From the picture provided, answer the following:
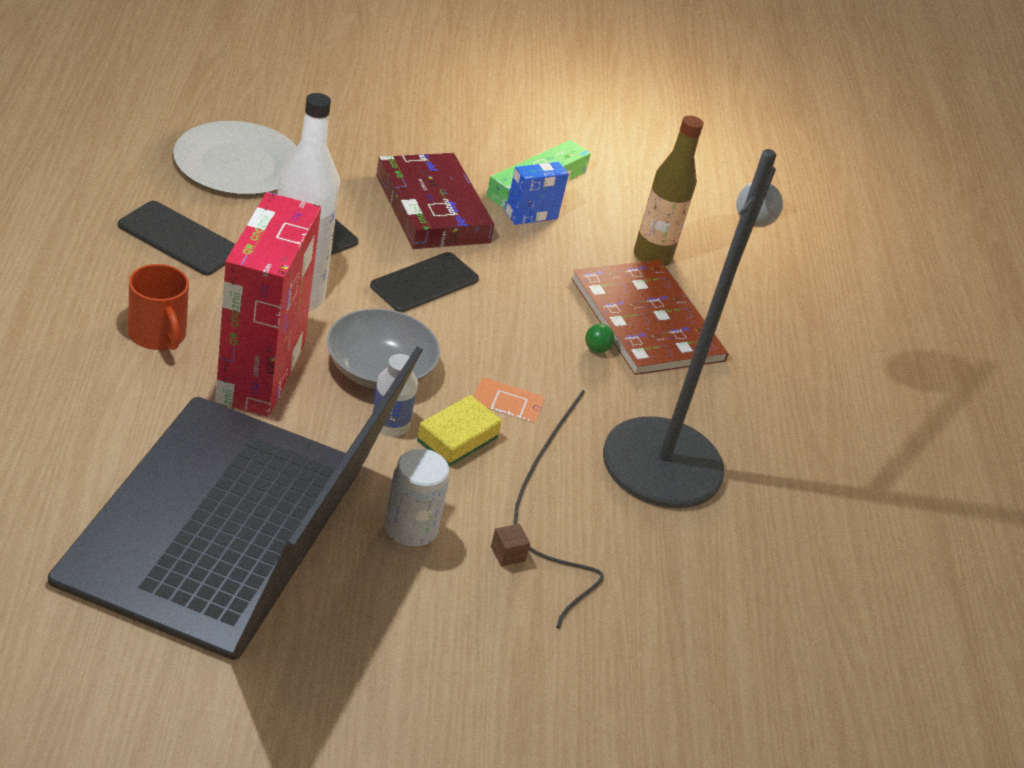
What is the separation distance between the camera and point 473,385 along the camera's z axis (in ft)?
6.487

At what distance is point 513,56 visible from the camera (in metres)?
2.629

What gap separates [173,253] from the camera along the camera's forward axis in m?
2.054

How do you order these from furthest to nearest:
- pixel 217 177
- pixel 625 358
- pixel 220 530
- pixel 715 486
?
1. pixel 217 177
2. pixel 625 358
3. pixel 715 486
4. pixel 220 530

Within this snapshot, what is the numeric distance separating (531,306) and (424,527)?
493mm

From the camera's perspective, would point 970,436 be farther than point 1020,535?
Yes

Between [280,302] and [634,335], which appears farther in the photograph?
[634,335]

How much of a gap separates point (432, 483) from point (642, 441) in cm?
35.5

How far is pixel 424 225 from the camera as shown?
7.077 feet

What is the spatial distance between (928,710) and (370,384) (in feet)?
2.479

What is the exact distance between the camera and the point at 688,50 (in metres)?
2.759

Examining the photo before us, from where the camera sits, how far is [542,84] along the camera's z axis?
2.576 metres

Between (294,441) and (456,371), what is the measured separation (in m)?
0.263

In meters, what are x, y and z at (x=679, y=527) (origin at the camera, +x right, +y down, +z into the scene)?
(0.202, 0.173, 1.852)

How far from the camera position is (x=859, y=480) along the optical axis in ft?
6.480

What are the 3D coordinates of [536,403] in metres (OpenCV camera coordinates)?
(0.031, 0.025, 1.972)

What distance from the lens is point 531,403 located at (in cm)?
197.0
